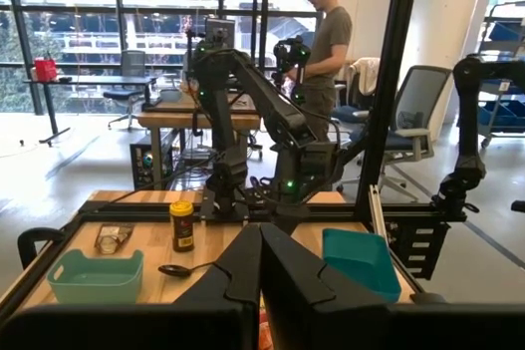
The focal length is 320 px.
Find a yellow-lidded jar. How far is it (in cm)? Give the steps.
Position in the image: (181, 208)
Edges: (181, 200), (181, 251)
Size in pixels = 251 − 200 = 51 px
Actual size ≈ 11.4 cm
Depth = focal length × actual size / size in pixels = 320 × 11.4 / 51 = 71.5 cm
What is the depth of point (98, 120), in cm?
462.5
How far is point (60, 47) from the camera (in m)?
4.12
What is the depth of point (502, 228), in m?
2.43
